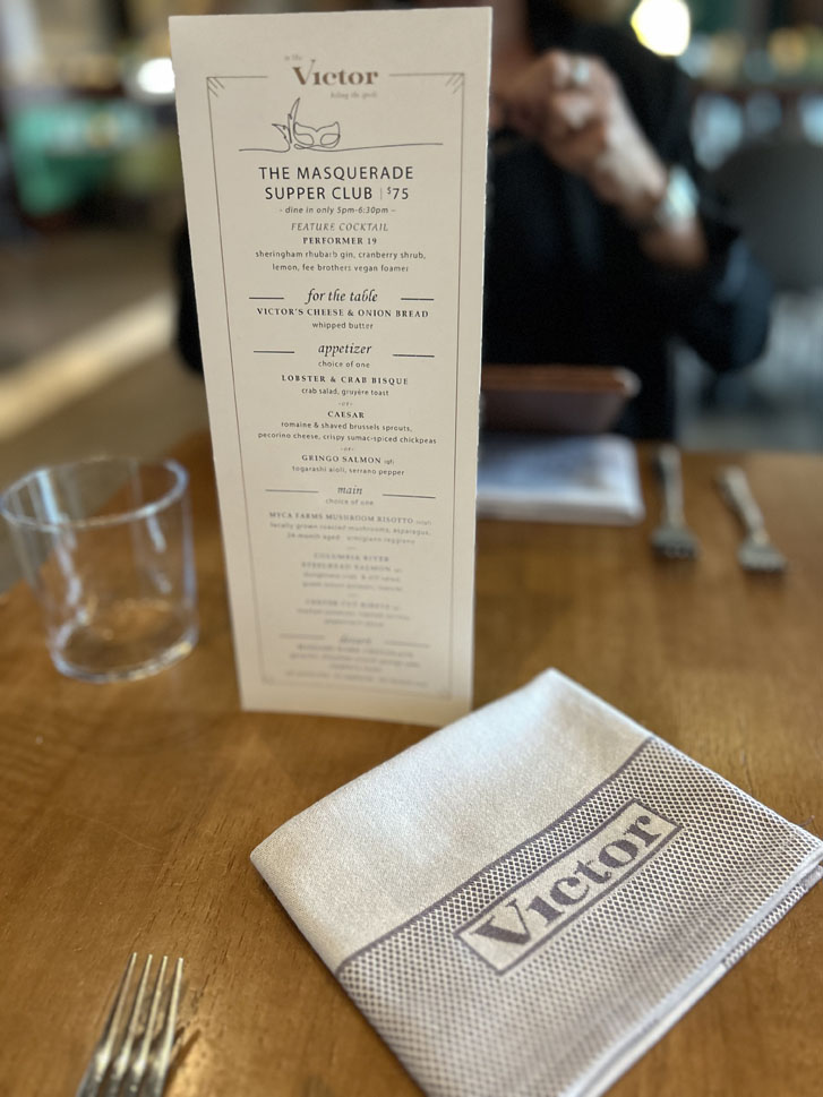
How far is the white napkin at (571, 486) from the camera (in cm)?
73.0
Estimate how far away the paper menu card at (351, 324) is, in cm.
39.3
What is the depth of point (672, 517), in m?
0.68
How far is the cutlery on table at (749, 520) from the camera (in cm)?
67.3
